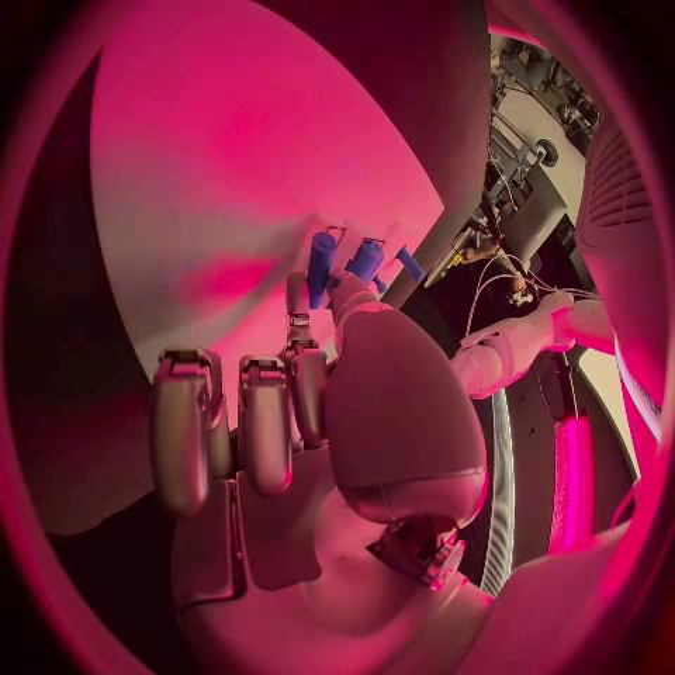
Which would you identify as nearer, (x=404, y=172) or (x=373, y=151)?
(x=373, y=151)

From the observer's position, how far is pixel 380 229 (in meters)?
0.178

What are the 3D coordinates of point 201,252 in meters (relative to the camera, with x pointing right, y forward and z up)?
(-0.062, 0.074, 0.032)

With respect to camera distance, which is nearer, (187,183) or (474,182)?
(187,183)

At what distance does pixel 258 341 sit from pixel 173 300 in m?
0.093

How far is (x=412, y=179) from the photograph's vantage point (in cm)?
15.0

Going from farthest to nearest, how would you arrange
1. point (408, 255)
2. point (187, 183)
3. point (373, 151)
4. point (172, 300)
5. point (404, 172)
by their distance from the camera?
point (408, 255)
point (404, 172)
point (373, 151)
point (172, 300)
point (187, 183)

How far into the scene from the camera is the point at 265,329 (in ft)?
0.537

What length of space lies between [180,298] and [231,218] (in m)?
0.044

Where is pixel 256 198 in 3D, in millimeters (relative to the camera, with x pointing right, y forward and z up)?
(-36, 77, 53)

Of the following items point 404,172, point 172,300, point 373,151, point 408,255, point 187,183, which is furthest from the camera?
point 408,255

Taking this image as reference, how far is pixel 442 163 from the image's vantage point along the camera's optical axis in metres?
0.166

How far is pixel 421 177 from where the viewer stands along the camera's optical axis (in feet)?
0.517

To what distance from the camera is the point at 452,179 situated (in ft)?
0.697

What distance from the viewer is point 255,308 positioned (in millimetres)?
134

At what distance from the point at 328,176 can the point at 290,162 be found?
1.10 inches

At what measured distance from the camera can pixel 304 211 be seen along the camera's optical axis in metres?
0.103

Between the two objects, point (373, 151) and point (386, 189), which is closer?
point (373, 151)

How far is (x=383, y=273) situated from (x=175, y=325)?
0.249 m

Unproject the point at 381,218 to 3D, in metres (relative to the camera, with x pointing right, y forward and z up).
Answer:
(0.048, 0.165, 0.091)

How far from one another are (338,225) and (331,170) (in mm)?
29

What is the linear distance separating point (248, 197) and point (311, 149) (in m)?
0.037

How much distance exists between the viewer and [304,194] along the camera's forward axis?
0.309ft
